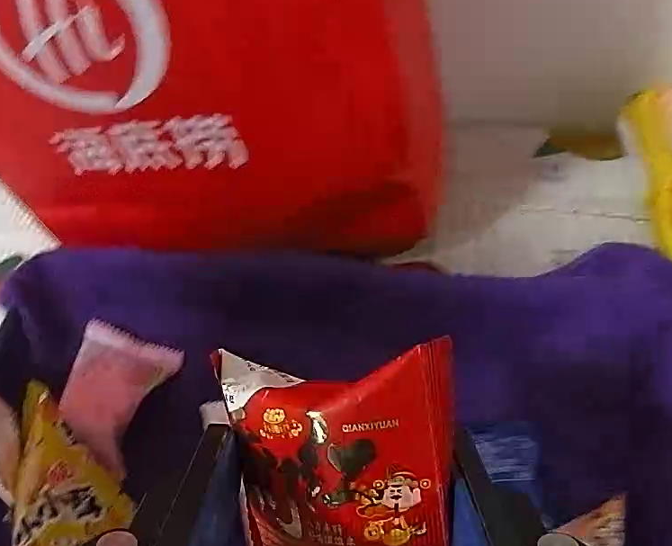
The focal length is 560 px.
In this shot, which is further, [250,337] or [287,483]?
[250,337]

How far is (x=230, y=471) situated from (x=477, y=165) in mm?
238

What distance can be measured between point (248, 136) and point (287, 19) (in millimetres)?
55

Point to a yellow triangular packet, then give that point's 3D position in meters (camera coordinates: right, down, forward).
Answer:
(61, 497), at (-0.104, 0.084, 0.178)

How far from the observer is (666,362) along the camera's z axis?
17.5 cm

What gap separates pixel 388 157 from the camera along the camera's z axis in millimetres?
205

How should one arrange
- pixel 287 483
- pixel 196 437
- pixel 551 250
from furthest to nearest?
pixel 551 250 → pixel 196 437 → pixel 287 483

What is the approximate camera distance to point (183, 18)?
0.523ft

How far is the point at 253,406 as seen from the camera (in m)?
0.107

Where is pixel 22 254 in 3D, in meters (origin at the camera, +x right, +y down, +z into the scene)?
(-0.217, -0.015, 0.341)

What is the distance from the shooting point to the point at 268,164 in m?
0.215

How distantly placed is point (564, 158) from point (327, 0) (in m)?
0.188

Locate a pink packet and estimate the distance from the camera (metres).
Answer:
(115, 380), 0.238 metres

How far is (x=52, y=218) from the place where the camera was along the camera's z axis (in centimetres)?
28.4

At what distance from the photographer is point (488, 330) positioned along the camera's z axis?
0.690 ft

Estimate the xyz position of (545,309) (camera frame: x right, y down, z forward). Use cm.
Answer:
(8.1, 1.4, 20.2)

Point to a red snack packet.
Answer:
[353, 461]

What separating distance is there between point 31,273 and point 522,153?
27.9 centimetres

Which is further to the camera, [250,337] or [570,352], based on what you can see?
[250,337]

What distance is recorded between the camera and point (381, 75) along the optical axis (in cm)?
17.3
